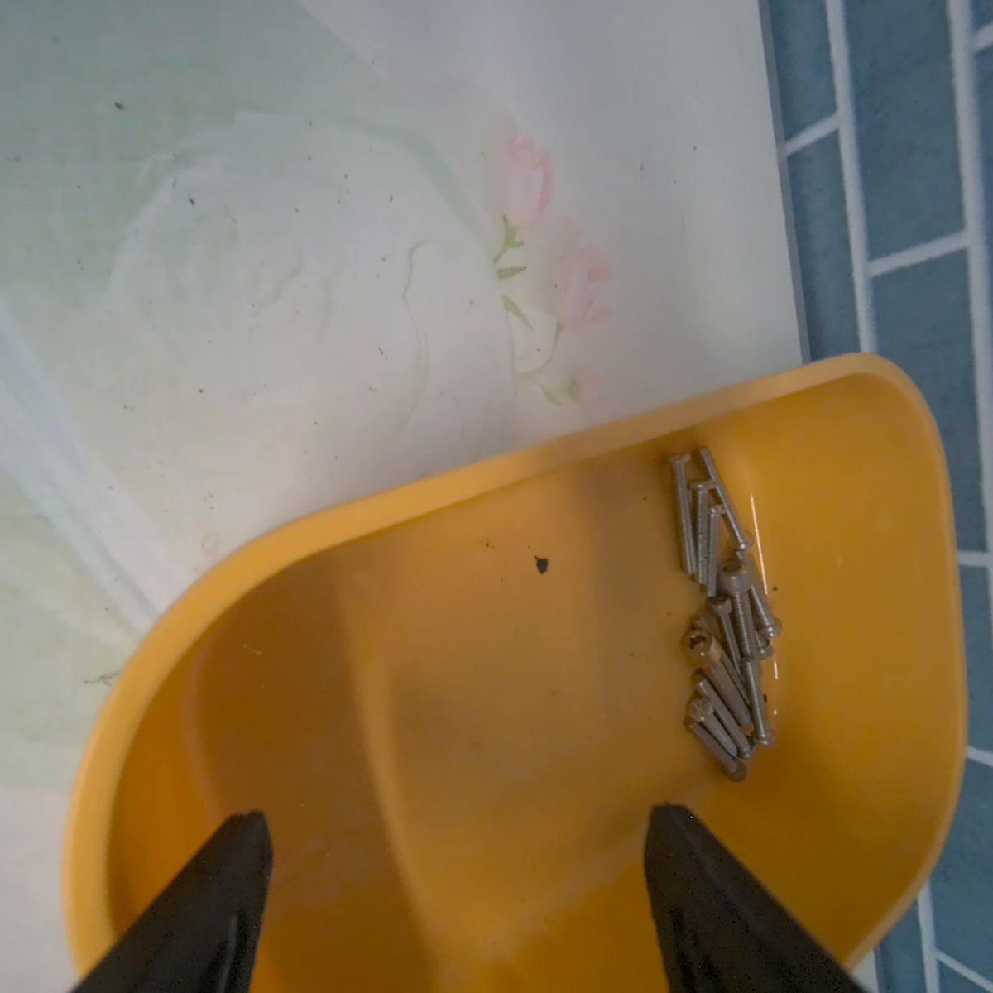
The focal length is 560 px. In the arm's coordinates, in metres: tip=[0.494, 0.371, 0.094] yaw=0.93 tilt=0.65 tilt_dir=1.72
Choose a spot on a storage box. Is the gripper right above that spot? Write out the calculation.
Storage box: pixel (501, 730)
Going straight down, the gripper lands at: (323, 698)
Error right in the picture: about 0.061 m
Error up in the picture: about -0.018 m
Picture right, in the arm's axes = (cos(yaw), sin(yaw)) = (cos(0.93), sin(0.93)) = (0.598, 0.802)
Picture up, in the arm's axes = (-sin(yaw), cos(yaw)) = (-0.802, 0.598)
Move = error right * picture right + error up * picture up = 0.061 * (0.598, 0.802) + (-0.018) * (-0.802, 0.598) = (0.051, 0.038) m
New position = tip + move = (0.494, 0.371) + (0.051, 0.038) = (0.545, 0.409) m
Length of the move = sqrt(0.051^2 + 0.038^2) = 0.064 m
Lined up (within 0.02 m)? 0.064 >= 0.02, so no
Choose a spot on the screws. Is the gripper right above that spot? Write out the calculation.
Screws: pixel (727, 618)
Going straight down, the gripper lands at: (323, 698)
Error right in the picture: about 0.159 m
Error up in the picture: about 0.011 m
Picture right, in the arm's axes = (cos(yaw), sin(yaw)) = (cos(0.93), sin(0.93)) = (0.598, 0.802)
Picture up, in the arm's axes = (-sin(yaw), cos(yaw)) = (-0.802, 0.598)
Move = error right * picture right + error up * picture up = 0.159 * (0.598, 0.802) + 0.011 * (-0.802, 0.598) = (0.086, 0.134) m
New position = tip + move = (0.494, 0.371) + (0.086, 0.134) = (0.580, 0.505) m
Length of the move = sqrt(0.086^2 + 0.134^2) = 0.159 m
Lined up (within 0.02 m)? 0.159 >= 0.02, so no
